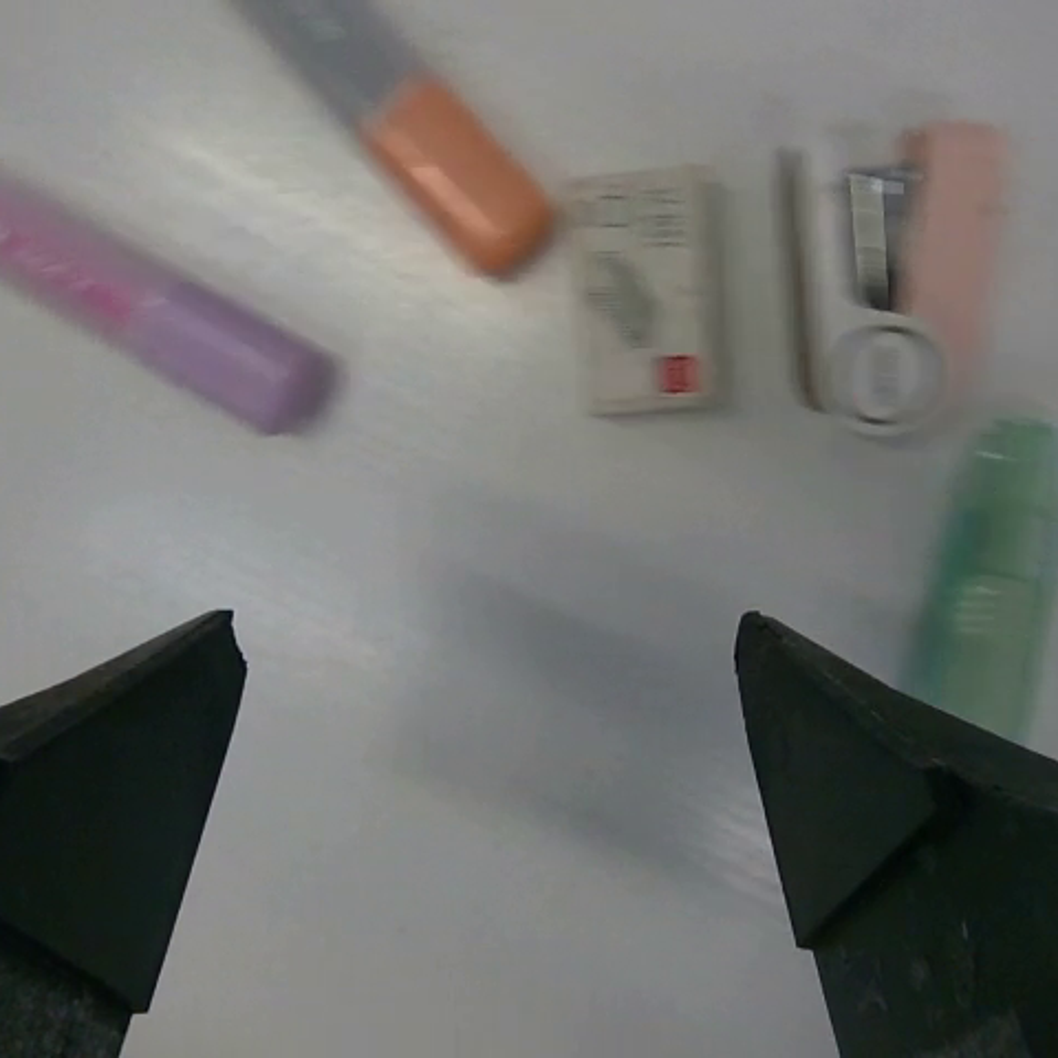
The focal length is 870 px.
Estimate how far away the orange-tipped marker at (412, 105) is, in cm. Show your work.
Physical size ≈ 2.3 cm
Edges: (364, 149), (439, 81)
Apparent size = sqrt((439 - 364)^2 + (149 - 81)^2) = 101 px
Depth = focal length * physical size / apparent size = 870 * 2.3 / 101 = 19.8 cm
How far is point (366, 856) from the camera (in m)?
0.249
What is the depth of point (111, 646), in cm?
24.6
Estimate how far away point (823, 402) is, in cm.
20.8
